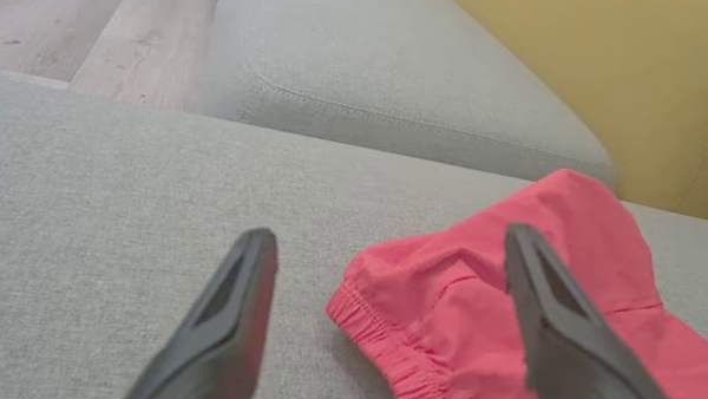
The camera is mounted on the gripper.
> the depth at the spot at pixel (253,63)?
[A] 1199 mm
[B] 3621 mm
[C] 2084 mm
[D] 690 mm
[D] 690 mm
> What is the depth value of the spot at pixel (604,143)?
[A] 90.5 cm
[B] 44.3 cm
[A] 90.5 cm
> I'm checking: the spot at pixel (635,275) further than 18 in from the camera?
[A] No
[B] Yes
[A] No
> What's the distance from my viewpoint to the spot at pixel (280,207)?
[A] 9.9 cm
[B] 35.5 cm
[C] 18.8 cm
[B] 35.5 cm
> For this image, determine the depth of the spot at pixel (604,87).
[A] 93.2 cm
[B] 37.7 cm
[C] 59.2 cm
[A] 93.2 cm
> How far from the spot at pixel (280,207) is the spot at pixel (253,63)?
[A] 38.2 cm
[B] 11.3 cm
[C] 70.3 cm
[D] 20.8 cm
[A] 38.2 cm
